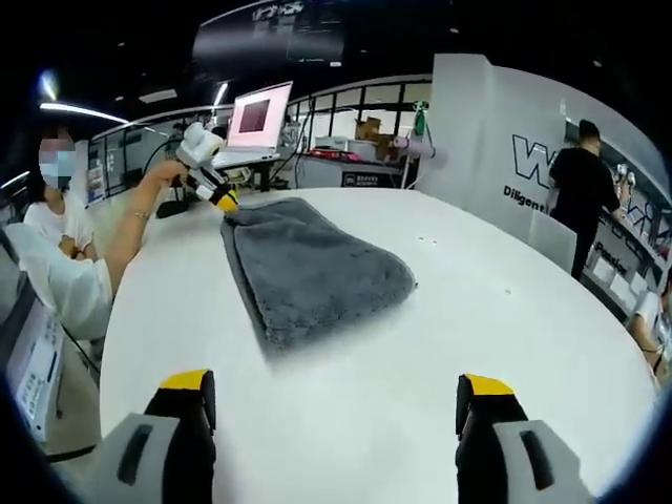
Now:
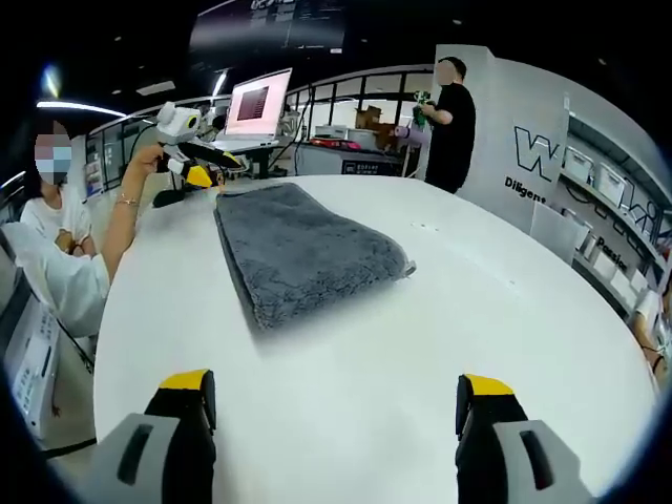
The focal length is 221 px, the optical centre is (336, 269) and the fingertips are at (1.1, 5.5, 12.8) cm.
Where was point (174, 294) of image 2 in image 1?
[182, 306]
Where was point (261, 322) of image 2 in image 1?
[274, 346]
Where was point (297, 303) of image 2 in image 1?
[309, 329]
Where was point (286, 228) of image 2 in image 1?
[296, 247]
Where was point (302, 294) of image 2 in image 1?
[314, 320]
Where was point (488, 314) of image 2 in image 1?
[489, 326]
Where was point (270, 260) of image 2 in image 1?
[282, 281]
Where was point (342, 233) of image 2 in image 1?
[352, 253]
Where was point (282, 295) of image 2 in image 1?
[295, 320]
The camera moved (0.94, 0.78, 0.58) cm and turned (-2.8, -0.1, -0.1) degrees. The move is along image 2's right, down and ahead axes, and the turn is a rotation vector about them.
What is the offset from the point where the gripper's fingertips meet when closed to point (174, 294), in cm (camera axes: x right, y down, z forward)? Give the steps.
In image 1: (182, 306)
Lens distortion: too large to triangulate
Depth by eye ≈ 21.1 cm
Right of the camera ≈ -19.3 cm
Down from the camera ≈ 2.9 cm
From the fingertips = (right, down, depth) - fingertips = (-19.3, 2.9, 21.1) - (1.1, 5.5, 12.8) = (-20.4, -2.6, 8.3) cm
Between the fingers? no
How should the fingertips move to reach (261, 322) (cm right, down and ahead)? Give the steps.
In image 1: (274, 346)
Lens distortion: small
Corrected for the turn = (274, 346) rotated by (2.8, 0.1, 0.1) degrees = (275, 334)
Disparity in x = 275 - 261 = 14 px
Pixels from centre = 275 - 336 = -61 px
Depth = (focal length · move right - pixels from centre · move ahead) / disparity = (221 · 0.94 - (-61) · 0.58) / 14 = (207.74 - (-35.38)) / 14 = 243.12 / 14 = 17.4 cm
Right of the camera ≈ -6.3 cm
Down from the camera ≈ 4.4 cm
From the fingertips = (right, down, depth) - fingertips = (-6.3, 4.4, 17.4) - (1.1, 5.5, 12.8) = (-7.4, -1.1, 4.6) cm
Between the fingers? no
